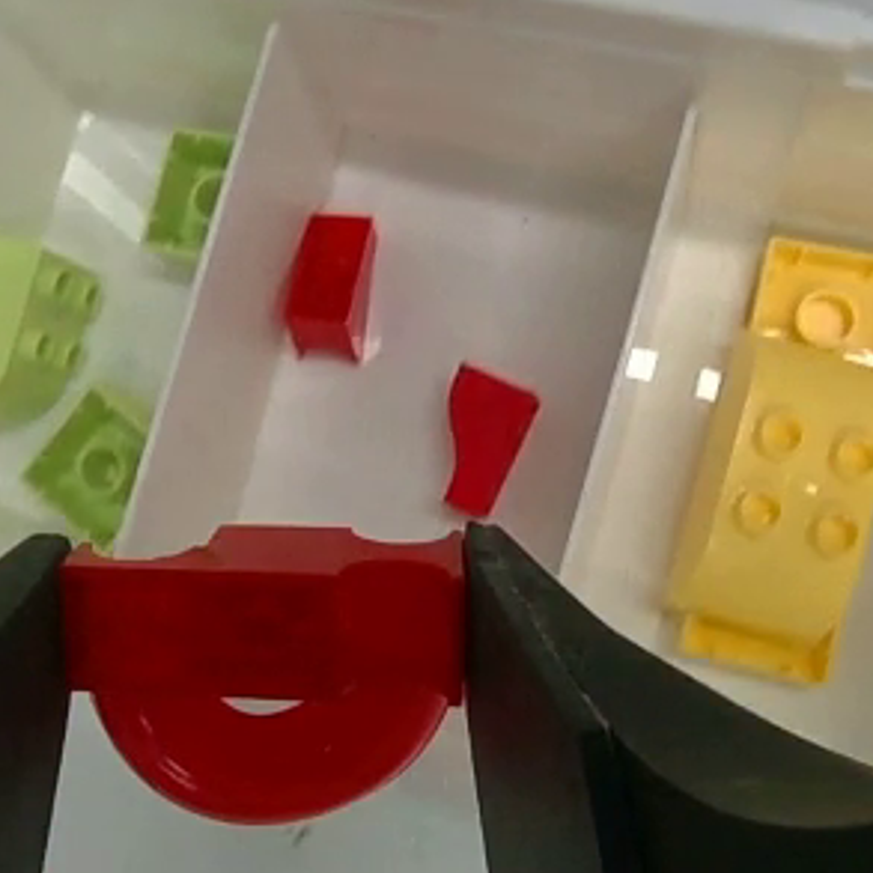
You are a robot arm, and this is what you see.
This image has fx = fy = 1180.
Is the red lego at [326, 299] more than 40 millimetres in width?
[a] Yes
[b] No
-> b
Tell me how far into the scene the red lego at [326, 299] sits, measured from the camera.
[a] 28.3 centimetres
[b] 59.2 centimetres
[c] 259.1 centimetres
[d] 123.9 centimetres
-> a
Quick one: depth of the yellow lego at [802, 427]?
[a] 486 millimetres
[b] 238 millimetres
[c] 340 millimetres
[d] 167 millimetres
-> b
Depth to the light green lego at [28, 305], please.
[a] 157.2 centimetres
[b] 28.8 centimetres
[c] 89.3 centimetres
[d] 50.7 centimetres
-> b
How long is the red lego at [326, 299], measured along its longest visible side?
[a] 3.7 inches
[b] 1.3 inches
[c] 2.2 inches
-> b
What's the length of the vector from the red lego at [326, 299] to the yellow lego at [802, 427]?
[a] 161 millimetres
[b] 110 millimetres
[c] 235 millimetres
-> b
